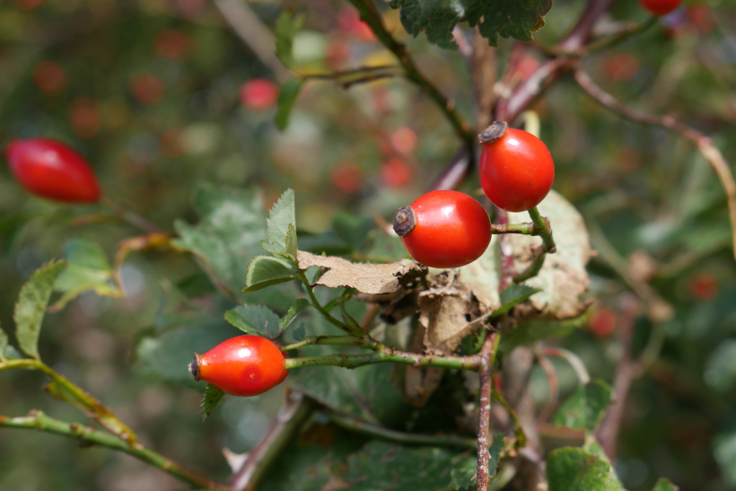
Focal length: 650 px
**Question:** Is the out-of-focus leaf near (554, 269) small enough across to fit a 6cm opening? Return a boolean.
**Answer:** True

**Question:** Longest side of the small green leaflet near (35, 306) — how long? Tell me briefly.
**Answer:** I'd put the small green leaflet near (35, 306) at 2cm.

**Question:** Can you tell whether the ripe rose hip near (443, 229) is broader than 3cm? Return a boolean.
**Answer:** False

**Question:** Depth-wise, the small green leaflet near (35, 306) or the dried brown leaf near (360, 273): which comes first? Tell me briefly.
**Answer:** That's the dried brown leaf.

